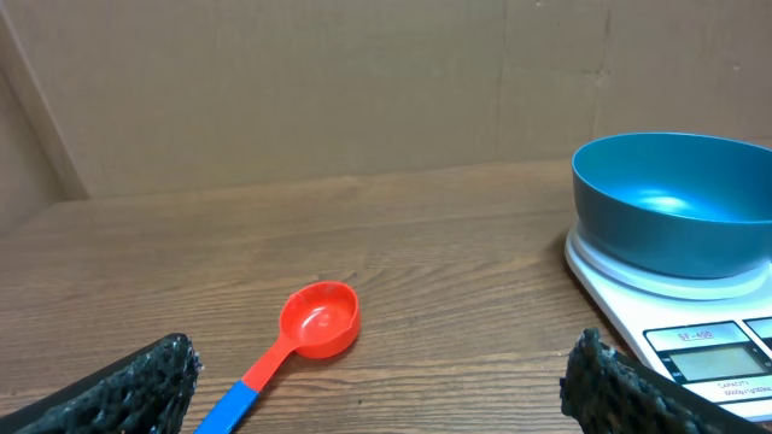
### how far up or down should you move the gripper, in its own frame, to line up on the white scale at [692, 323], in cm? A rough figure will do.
Down: 12 centimeters

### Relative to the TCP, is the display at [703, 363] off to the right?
Yes

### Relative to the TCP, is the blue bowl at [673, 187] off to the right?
Yes

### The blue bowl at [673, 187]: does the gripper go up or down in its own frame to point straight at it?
Down

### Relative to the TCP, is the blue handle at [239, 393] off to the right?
No

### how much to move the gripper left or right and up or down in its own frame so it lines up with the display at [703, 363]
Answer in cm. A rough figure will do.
Right: 21 centimeters / down: 12 centimeters

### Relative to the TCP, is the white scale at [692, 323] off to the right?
Yes

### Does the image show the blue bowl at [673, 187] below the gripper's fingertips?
No

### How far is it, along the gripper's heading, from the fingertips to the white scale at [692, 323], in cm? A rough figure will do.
14 centimeters

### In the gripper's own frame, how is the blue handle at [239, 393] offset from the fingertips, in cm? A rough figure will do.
Left: 10 centimeters / down: 15 centimeters / forward: 11 centimeters

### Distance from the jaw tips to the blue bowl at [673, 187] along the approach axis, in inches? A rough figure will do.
11 inches

